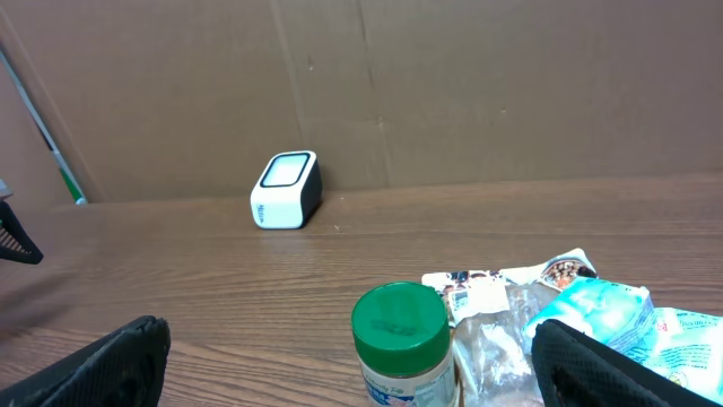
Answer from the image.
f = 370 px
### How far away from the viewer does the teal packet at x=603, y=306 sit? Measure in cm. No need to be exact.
It's about 24 cm away.

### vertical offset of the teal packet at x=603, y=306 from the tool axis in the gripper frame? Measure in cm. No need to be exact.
It's 9 cm down.

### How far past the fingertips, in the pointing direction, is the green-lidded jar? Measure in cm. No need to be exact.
Estimated 11 cm.

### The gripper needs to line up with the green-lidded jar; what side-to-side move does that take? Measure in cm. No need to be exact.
Looks like 3 cm right.

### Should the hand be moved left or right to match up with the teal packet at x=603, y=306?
Hmm, right.

